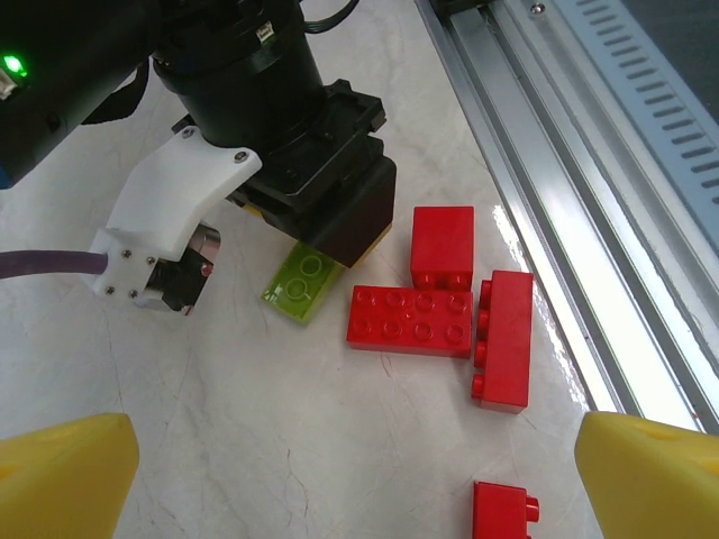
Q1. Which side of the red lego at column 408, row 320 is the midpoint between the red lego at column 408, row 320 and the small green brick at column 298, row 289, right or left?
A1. Left

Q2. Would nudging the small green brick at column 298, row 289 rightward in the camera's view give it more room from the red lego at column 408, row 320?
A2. No

